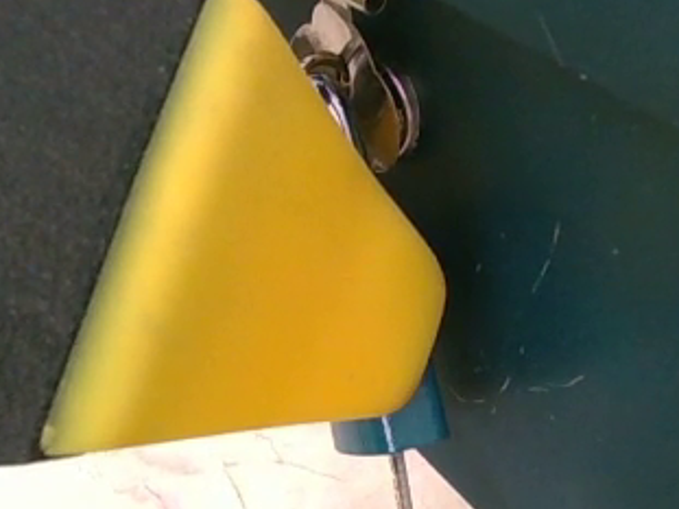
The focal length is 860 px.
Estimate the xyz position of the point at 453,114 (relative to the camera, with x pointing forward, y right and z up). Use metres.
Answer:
(0.092, 0.012, 0.015)

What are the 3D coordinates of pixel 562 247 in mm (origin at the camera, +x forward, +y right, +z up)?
(88, 23, 1)

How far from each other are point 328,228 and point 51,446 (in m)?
0.027

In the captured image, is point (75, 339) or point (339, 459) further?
point (339, 459)

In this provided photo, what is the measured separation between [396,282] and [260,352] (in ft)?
0.062

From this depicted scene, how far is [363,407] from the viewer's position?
8.3 cm

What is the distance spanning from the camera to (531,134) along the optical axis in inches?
3.32

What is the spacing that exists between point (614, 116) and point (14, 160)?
0.161 ft

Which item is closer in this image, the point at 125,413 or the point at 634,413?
the point at 125,413

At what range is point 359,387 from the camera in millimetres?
81

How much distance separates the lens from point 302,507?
192mm

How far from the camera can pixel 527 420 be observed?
105 millimetres

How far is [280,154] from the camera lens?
0.065 meters

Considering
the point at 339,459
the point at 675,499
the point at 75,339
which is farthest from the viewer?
the point at 339,459

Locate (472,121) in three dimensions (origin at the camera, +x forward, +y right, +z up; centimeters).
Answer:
(9.0, 1.4, 1.4)

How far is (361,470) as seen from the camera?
192 mm

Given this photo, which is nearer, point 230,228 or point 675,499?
point 230,228

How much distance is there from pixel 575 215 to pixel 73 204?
1.94 inches

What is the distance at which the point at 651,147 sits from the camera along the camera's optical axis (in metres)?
0.074

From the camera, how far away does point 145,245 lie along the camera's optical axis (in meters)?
0.058

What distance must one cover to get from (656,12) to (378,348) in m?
0.038

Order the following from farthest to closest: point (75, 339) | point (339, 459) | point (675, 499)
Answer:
point (339, 459)
point (675, 499)
point (75, 339)
